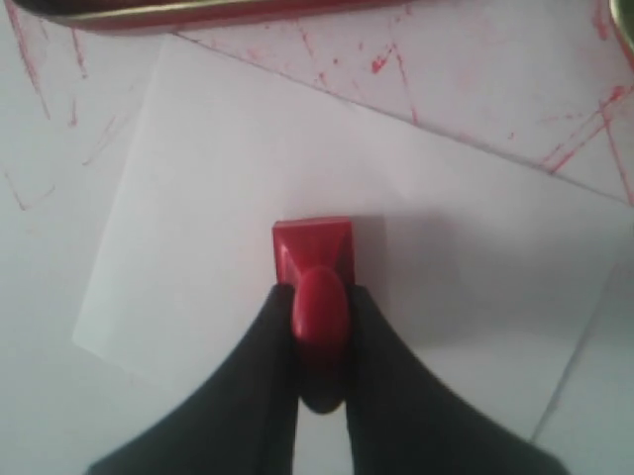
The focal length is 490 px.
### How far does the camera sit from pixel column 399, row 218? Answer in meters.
Approx. 0.148m

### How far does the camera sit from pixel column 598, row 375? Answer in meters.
Approx. 0.141m

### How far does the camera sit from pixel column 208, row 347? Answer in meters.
Approx. 0.161m

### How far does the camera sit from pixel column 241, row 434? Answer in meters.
Approx. 0.067m

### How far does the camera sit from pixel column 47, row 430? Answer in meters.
Approx. 0.174m

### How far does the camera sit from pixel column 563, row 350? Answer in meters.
Approx. 0.142m

